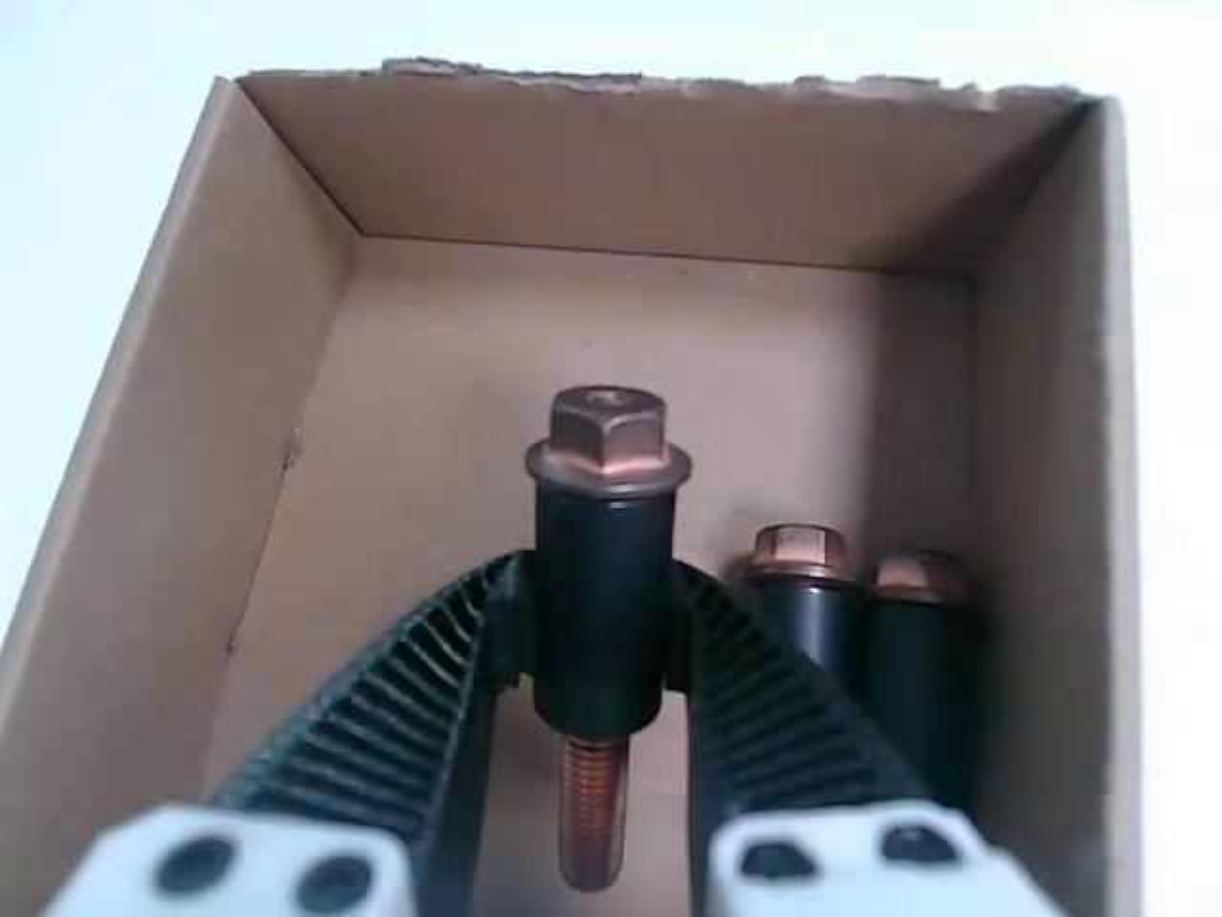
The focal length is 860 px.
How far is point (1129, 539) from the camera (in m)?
0.110
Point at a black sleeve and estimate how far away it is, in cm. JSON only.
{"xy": [598, 591], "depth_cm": 11.9}
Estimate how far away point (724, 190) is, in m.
0.170
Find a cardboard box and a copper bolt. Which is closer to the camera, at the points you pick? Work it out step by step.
Cardboard box: pixel (631, 163), depth ~ 16.7 cm
Copper bolt: pixel (606, 442), depth ~ 11.2 cm
Comparison: 11.2 < 16.7
Closer: copper bolt
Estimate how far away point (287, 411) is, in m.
0.191
